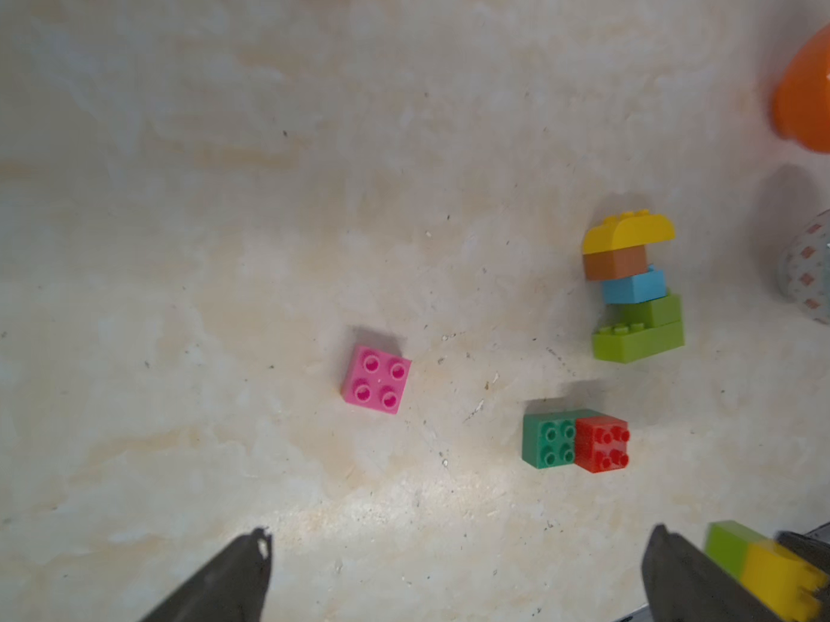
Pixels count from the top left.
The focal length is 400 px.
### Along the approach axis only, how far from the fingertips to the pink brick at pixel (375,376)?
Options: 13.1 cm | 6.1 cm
13.1 cm

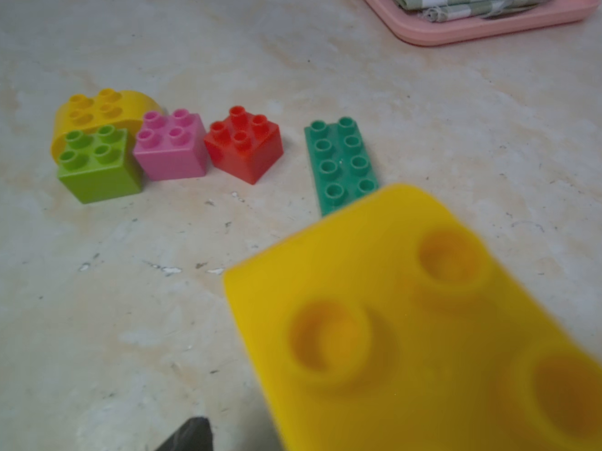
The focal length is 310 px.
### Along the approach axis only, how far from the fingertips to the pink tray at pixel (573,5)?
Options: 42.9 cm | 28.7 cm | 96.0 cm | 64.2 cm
28.7 cm

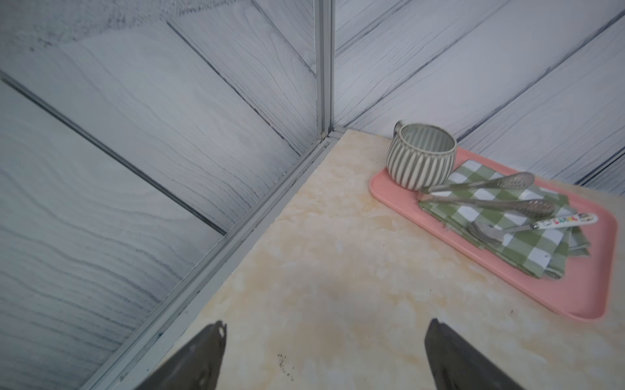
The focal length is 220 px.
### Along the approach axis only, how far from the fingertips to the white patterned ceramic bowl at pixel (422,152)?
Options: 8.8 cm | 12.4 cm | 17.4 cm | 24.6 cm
24.6 cm

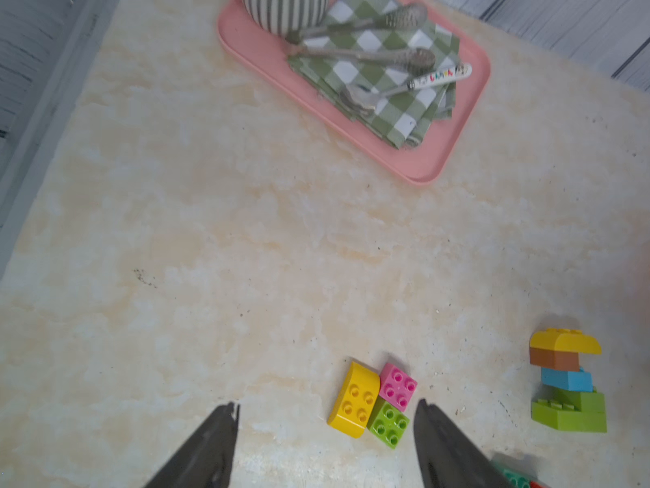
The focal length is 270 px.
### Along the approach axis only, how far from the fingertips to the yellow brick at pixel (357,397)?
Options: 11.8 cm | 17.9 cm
11.8 cm

